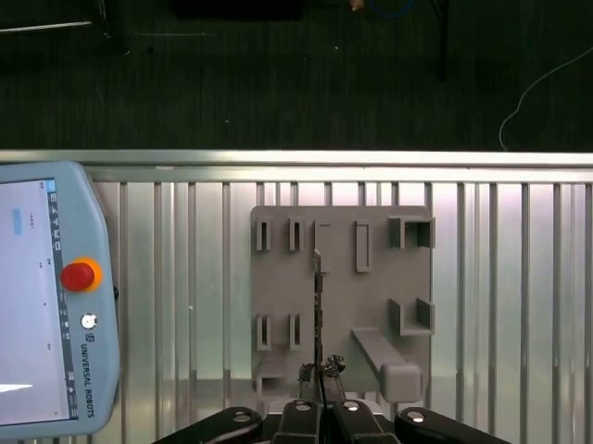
Question: Find the real distance, not the image one, between the surface at <106, 249> and the surface at <117, 370>.
Answer: Taking depth into account, the surface at <106, 249> and the surface at <117, 370> are 13.1 cm apart.

Question: distance from camera to the surface at <61, 218>?
Answer: The distance from the camera to the surface at <61, 218> is 38.4 cm.

Question: How much distance lies between the surface at <301, 327> and the surface at <514, 265>, point to point?
Answer: A straight line from the surface at <301, 327> to the surface at <514, 265> would be 26.7 cm long.

Question: What depth does the camera see the surface at <106, 249> at?
Answer: From where the picture was taken, the surface at <106, 249> is about 38.8 cm away.

Question: Measure the straight-line distance from the surface at <145, 255> to the surface at <61, 218>.
Answer: The actual distance between the surface at <145, 255> and the surface at <61, 218> is close to 9.4 cm.

Question: Report the depth value at the surface at <532, 427>.
Answer: The surface at <532, 427> sits 44.0 cm from the camera.

